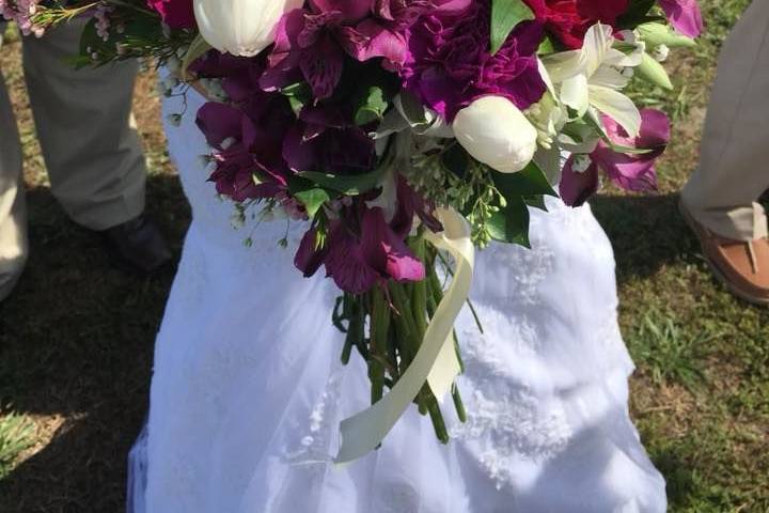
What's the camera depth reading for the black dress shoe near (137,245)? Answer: The depth is 2.34 m.
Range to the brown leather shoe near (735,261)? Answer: Approximately 2.28 m.
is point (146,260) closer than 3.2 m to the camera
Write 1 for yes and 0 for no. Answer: 1
